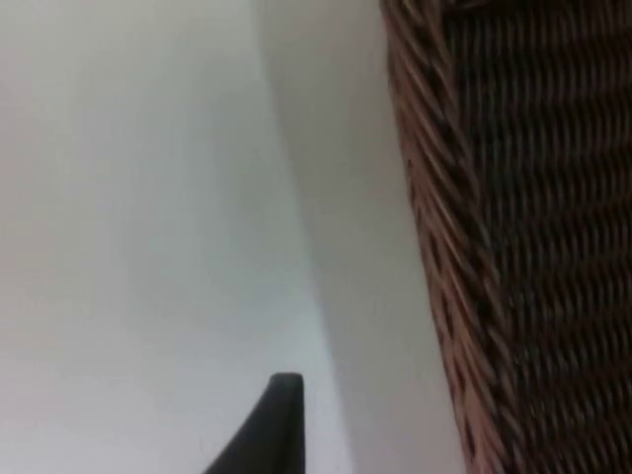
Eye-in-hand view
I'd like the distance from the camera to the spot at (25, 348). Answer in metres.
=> 0.203 m.
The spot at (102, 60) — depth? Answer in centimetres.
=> 21.2 cm.
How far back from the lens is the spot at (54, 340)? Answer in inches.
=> 8.1 in.
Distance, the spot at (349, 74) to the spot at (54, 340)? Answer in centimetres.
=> 14.6 cm.
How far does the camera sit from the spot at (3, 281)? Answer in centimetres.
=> 20.1 cm.
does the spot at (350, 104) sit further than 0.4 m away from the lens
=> Nope.
